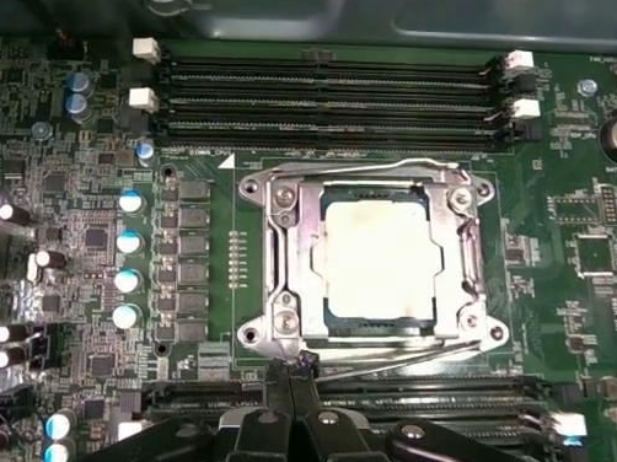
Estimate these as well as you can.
The true width of the cpu is 1.9 in.
Judging by eye, the cpu is 7.2 in from the camera.
